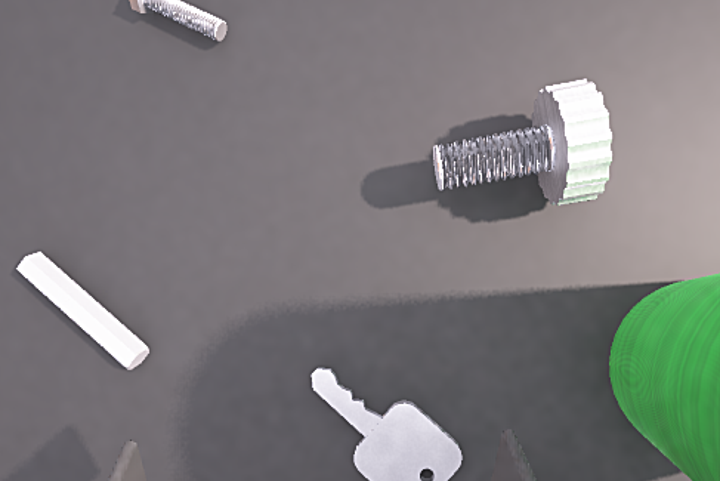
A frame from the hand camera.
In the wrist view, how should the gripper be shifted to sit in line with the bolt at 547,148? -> 5.5 cm right, 6.6 cm up
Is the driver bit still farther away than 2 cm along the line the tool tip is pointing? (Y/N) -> Y
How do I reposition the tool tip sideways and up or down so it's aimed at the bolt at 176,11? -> 4.0 cm left, 9.5 cm up
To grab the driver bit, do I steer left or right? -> left
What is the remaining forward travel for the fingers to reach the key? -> 1.3 cm
